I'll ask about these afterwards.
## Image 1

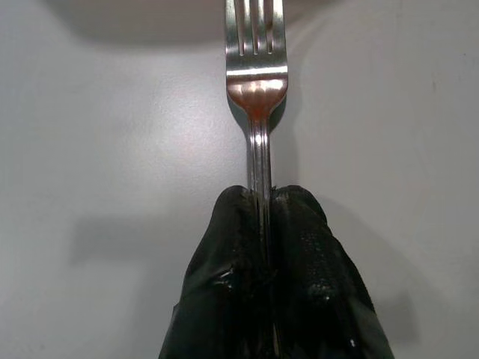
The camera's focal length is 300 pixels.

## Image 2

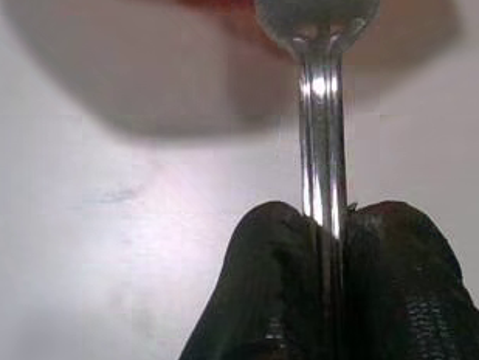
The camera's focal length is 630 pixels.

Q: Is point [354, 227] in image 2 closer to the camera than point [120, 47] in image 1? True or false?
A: true
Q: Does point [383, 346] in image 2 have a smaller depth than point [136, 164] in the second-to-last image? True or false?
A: true
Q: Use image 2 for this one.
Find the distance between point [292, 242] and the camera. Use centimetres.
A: approx. 8.6 centimeters
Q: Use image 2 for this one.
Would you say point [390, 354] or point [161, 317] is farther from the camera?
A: point [161, 317]
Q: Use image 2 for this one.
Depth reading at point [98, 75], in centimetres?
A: approx. 22.8 centimeters
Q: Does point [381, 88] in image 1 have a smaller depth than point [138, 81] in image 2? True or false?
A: true
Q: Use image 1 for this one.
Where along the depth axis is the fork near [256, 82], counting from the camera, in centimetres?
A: approx. 11.0 centimeters
